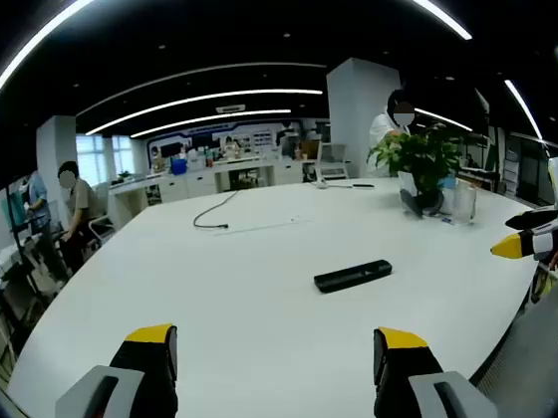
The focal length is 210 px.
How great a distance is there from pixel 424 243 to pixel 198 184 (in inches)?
92.95

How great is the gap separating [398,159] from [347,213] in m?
0.301

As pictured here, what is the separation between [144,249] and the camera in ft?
1.708

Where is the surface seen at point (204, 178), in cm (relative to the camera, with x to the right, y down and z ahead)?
(-87.5, -36.6, 237.3)

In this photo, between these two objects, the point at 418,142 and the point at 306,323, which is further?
the point at 418,142

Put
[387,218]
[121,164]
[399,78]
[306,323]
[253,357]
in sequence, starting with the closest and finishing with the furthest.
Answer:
1. [253,357]
2. [306,323]
3. [387,218]
4. [399,78]
5. [121,164]

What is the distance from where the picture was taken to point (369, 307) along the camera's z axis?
0.273 m

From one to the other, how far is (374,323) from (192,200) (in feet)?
3.342

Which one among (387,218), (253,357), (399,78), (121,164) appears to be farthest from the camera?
(121,164)

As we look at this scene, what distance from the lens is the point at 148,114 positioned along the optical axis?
3.977 metres

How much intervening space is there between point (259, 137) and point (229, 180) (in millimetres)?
1275

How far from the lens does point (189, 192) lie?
7.645 feet

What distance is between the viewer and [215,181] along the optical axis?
2.422 meters

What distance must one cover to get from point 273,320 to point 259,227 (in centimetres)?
36.2

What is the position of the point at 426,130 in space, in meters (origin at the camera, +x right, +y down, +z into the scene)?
(0.567, -0.311, 0.625)

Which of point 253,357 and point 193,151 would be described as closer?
point 253,357

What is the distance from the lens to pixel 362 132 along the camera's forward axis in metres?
2.470

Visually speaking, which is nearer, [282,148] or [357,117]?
[357,117]

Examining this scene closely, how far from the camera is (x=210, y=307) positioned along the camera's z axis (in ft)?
0.991

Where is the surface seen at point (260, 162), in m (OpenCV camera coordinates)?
(-0.239, -0.606, 2.706)

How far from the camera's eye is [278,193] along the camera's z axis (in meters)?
0.996

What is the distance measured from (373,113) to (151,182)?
2.955 metres

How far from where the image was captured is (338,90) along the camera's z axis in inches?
108.86
